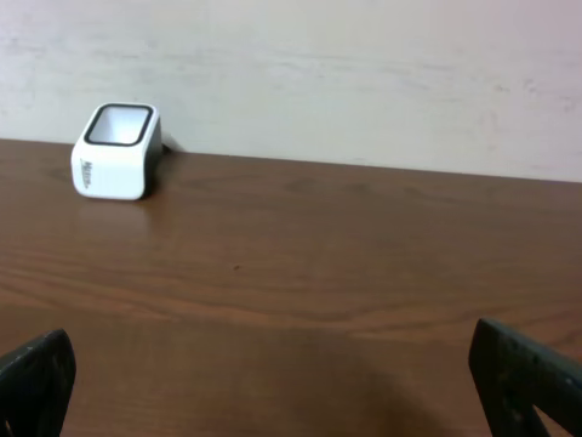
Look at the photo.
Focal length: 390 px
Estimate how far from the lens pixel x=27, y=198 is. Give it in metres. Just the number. 0.451
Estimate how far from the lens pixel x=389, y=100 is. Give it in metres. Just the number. 0.557
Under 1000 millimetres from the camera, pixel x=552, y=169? Yes.
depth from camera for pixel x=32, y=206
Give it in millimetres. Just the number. 437
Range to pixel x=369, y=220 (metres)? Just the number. 0.474
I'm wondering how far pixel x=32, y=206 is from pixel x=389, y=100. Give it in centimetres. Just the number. 48.0
